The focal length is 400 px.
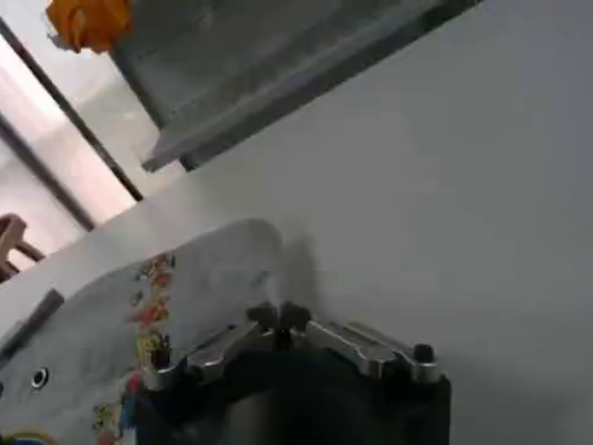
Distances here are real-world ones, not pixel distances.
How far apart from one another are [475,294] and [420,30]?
1298 millimetres

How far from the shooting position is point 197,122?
1108mm

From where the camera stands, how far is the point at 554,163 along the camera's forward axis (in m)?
0.220

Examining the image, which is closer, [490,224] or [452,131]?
[490,224]

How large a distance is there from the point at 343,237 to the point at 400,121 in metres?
0.145

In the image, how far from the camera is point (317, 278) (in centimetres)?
24.1

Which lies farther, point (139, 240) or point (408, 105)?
point (139, 240)

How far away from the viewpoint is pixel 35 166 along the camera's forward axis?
1664 millimetres

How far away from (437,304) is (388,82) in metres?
0.316

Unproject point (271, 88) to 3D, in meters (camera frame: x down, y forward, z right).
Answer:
(-0.329, 0.992, -0.064)

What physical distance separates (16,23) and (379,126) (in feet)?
5.283

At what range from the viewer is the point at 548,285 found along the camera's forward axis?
0.550 ft

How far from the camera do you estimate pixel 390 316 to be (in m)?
0.193

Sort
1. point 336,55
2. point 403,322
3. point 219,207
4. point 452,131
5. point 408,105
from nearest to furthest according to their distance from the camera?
point 403,322
point 452,131
point 408,105
point 219,207
point 336,55

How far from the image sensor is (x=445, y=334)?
172 mm

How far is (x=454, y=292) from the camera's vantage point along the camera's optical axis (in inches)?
7.33

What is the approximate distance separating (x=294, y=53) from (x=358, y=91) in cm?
76.0

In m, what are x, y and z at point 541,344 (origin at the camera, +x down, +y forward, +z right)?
(0.044, 0.151, 0.089)

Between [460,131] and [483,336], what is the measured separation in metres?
0.174

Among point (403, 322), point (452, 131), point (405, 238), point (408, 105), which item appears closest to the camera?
point (403, 322)

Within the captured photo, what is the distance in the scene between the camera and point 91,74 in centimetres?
146.4

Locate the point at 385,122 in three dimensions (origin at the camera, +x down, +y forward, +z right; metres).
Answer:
(-0.088, 0.363, 0.079)

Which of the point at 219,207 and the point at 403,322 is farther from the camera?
the point at 219,207
